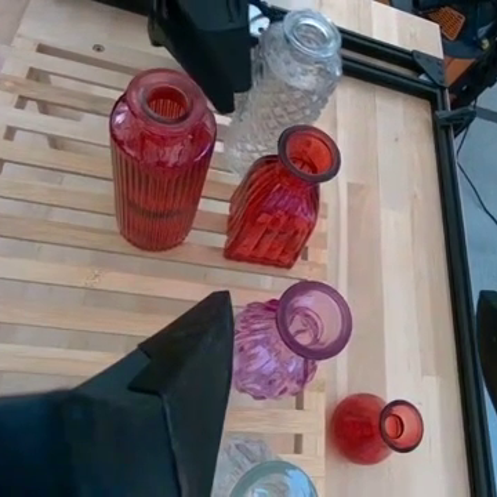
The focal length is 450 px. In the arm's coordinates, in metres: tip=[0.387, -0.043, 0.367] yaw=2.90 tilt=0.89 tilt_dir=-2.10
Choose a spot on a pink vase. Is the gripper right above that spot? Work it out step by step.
Pink vase: pixel (290, 338)
Where the gripper would land: (216, 420)
Error right in the image: about 0.012 m
Error up in the image: about 0.022 m
Image right, in the arm's axes = (cos(yaw), sin(yaw)) = (cos(2.90), sin(2.90)) = (-0.971, 0.239)
Image up, in the arm's axes = (-sin(yaw), cos(yaw)) = (-0.239, -0.971)
Move = error right * image right + error up * image up = 0.012 * (-0.971, 0.239) + 0.022 * (-0.239, -0.971) = (-0.017, -0.018) m
Goal = tip + move = (0.387, -0.043) + (-0.017, -0.018) = (0.370, -0.061) m
Distance to move = sqrt((-0.017)^2 + (-0.018)^2) = 0.025 m
Lined up (within 0.02 m)? 0.025 >= 0.02, so no
